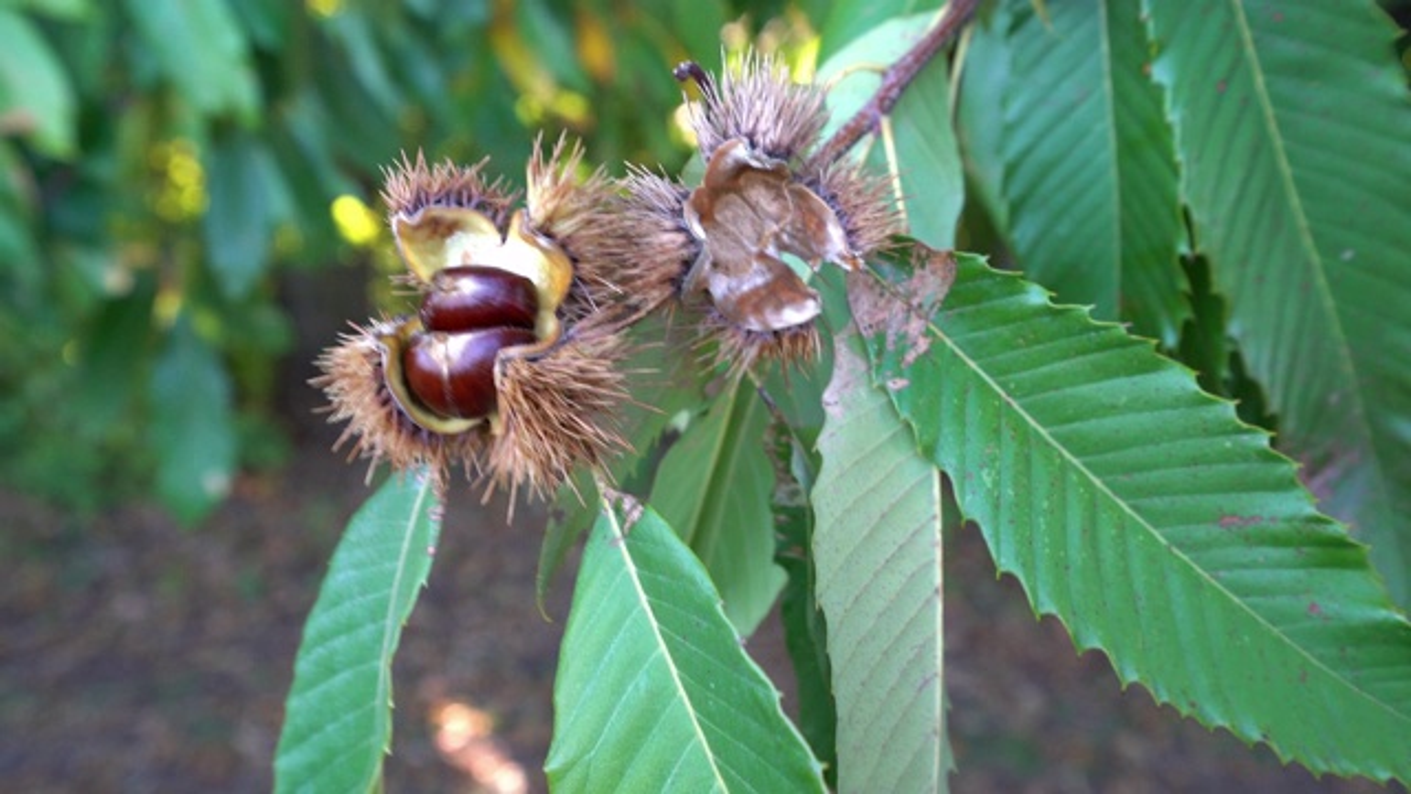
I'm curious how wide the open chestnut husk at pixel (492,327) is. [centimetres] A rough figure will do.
~7 centimetres
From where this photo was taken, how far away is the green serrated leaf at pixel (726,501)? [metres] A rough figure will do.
~0.42 metres
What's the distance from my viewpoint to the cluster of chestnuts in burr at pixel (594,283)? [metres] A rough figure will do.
~0.36 metres
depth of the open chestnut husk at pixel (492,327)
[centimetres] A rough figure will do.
~35 centimetres
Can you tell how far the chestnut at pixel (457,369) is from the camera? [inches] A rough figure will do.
~14 inches
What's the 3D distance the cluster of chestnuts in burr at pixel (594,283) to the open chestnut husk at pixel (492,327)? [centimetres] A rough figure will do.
~2 centimetres
